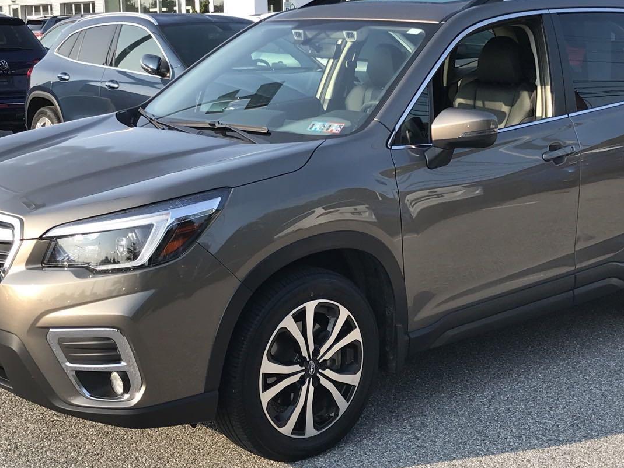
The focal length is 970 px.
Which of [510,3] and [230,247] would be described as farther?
[510,3]

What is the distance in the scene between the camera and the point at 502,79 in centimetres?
461

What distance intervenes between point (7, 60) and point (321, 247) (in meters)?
10.1

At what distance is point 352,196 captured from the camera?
3.74 meters

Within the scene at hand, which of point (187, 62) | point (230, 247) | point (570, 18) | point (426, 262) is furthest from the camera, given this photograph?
point (187, 62)

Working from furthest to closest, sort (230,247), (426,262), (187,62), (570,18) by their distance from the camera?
1. (187,62)
2. (570,18)
3. (426,262)
4. (230,247)

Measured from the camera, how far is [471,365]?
4.86 metres

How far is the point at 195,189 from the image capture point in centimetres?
341

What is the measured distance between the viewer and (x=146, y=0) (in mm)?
46553

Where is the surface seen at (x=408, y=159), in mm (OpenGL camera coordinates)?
(395, 307, -3960)

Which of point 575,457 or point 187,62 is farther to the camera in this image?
point 187,62

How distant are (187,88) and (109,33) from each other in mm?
4961

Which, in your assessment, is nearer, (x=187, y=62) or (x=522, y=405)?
(x=522, y=405)

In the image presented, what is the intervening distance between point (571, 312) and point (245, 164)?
9.60ft

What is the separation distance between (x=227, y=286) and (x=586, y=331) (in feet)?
9.04

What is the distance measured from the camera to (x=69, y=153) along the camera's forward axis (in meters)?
4.06

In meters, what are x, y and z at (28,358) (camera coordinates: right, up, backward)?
(-0.97, -0.43, -3.35)

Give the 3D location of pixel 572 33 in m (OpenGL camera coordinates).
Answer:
(1.29, 0.99, -4.76)

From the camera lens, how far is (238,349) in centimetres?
349

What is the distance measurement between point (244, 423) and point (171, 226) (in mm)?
793

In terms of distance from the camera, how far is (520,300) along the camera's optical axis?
4.50 m

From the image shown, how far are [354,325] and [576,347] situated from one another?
1.82m

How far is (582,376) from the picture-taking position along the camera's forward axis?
471 centimetres
